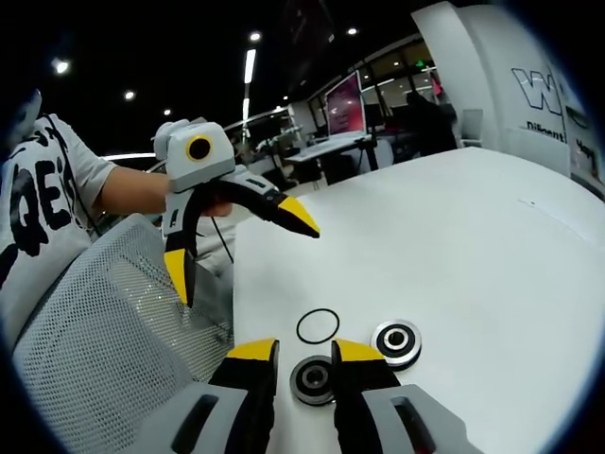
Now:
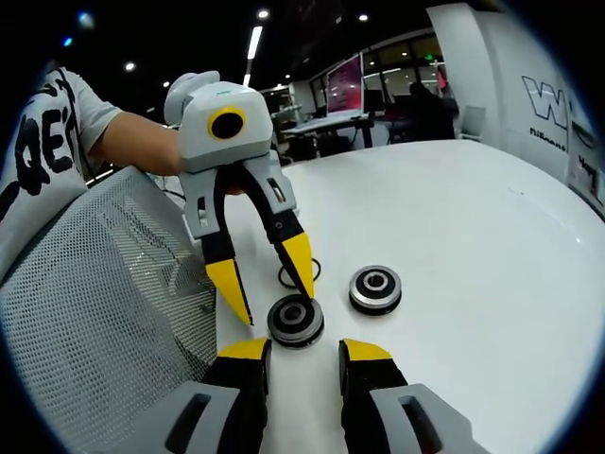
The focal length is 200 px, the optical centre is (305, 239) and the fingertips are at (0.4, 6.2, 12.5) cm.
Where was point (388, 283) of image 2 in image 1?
[409, 339]
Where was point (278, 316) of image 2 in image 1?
[300, 379]
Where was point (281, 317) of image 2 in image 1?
[303, 380]
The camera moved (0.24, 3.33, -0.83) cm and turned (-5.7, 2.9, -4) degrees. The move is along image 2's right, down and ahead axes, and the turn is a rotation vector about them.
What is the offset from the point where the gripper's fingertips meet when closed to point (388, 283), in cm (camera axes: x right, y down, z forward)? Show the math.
In image 1: (409, 339)
Lens distortion: too large to triangulate
Depth by eye ~ 14.4 cm
Right of the camera ~ 6.5 cm
Down from the camera ~ 3.4 cm
Offset = (right, down, depth) - fingertips = (6.5, 3.4, 14.4) - (0.4, 6.2, 12.5) = (6.1, -2.8, 1.9) cm
Would closing now pinch that exact spot? no
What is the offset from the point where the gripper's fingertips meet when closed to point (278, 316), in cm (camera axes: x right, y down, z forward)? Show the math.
In image 1: (300, 379)
Lens distortion: too large to triangulate
Depth by eye ~ 14.1 cm
Right of the camera ~ -2.0 cm
Down from the camera ~ 5.7 cm
Offset = (right, down, depth) - fingertips = (-2.0, 5.7, 14.1) - (0.4, 6.2, 12.5) = (-2.4, -0.5, 1.6) cm
Would closing now pinch that exact spot? no
